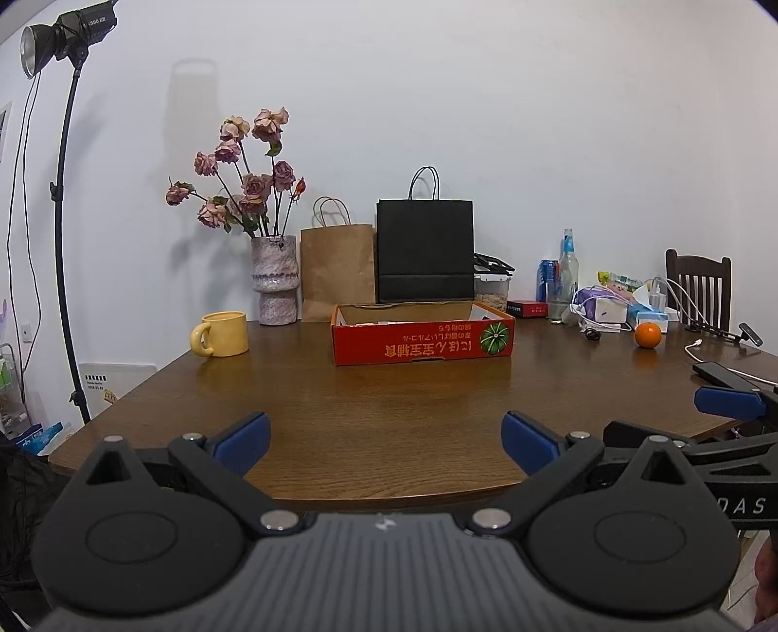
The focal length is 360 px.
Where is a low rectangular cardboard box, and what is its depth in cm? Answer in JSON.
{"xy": [406, 332], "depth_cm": 61.3}
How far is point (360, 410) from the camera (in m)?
0.448
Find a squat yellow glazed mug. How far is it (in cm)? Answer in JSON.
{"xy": [222, 332], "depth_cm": 66.2}
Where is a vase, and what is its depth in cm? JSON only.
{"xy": [274, 255], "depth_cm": 90.2}
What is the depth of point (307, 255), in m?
0.988
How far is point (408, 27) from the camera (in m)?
0.881
